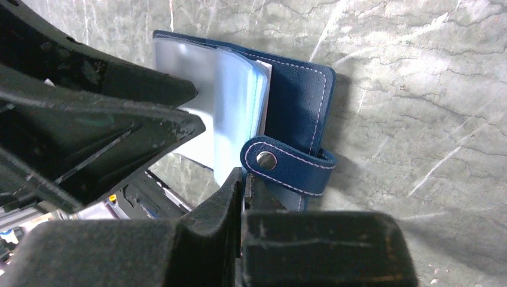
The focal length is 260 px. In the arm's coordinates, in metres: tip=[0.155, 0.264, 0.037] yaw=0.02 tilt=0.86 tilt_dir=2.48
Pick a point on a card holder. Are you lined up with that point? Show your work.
Card holder: pixel (301, 86)
Spot straight below the gripper: (278, 159)
Offset right in the picture ~ 0.022 m
Offset up in the picture ~ 0.051 m
Picture right, in the arm's axes = (cos(yaw), sin(yaw)) = (cos(0.02), sin(0.02)) = (1.000, 0.020)
Picture up, in the arm's axes = (-sin(yaw), cos(yaw)) = (-0.020, 1.000)
Move = offset right * picture right + offset up * picture up = 0.022 * (1.000, 0.020) + 0.051 * (-0.020, 1.000) = (0.021, 0.051) m
Target = tip + move = (0.155, 0.264) + (0.021, 0.051) = (0.176, 0.315) m
Distance to move = sqrt(0.021**2 + 0.051**2) = 0.055 m
Lined up (within 0.02 m)? 0.055 >= 0.02, so no
